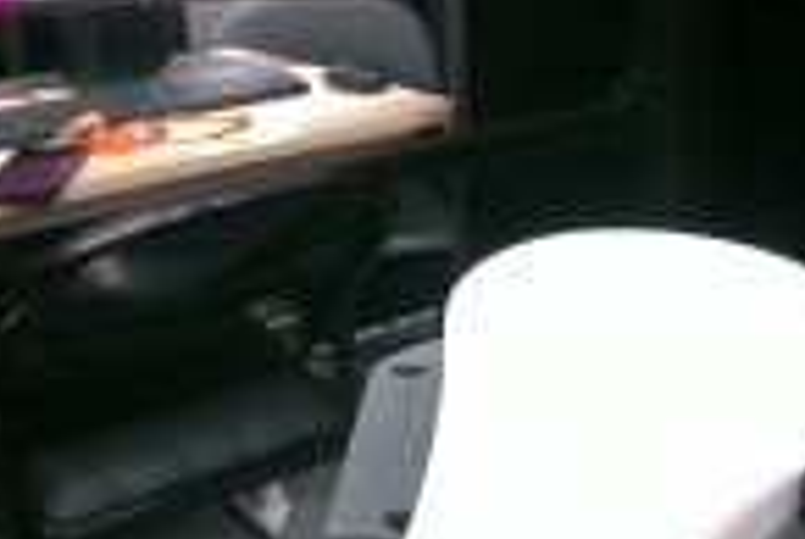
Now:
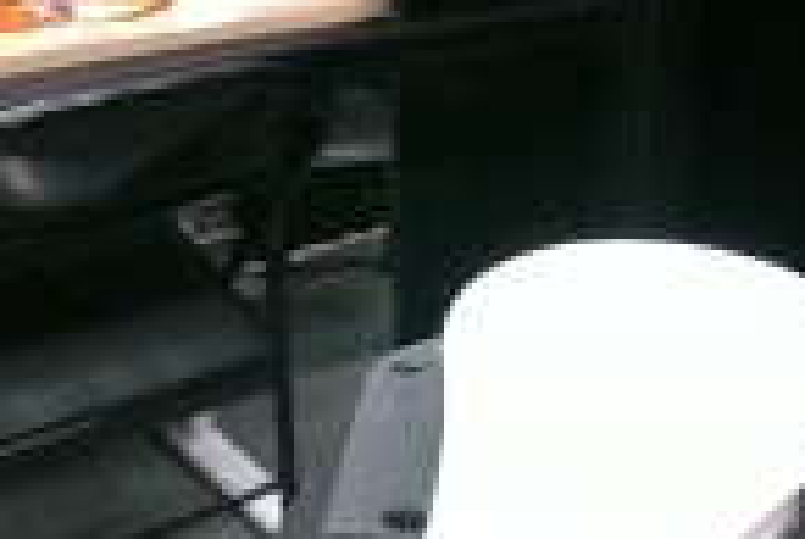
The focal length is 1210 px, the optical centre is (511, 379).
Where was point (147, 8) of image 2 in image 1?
[230, 126]
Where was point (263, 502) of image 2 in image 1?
out of view
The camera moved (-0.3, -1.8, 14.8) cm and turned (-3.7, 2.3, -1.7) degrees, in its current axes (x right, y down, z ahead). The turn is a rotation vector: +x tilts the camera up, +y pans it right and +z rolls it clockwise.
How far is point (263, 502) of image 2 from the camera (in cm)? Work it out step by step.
Match in image 1: out of view, so can't triangulate
Estimated depth ≈ 169.6 cm
